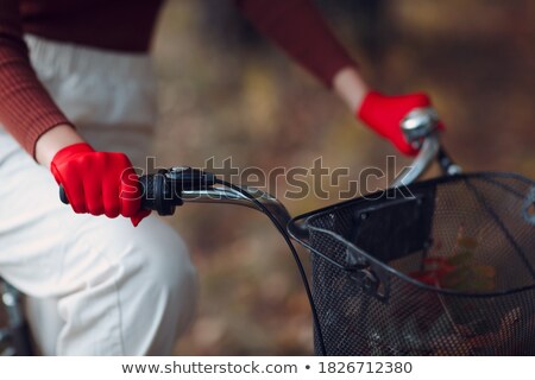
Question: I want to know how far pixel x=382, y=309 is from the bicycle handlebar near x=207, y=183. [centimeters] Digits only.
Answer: 25.4

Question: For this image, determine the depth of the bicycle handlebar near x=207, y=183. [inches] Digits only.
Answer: 53.1

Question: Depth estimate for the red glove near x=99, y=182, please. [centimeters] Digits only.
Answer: 133.2

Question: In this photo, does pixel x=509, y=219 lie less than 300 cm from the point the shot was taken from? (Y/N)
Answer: Y

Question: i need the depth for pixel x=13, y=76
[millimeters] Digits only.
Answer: 1436

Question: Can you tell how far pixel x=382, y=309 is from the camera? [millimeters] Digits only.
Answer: 1285

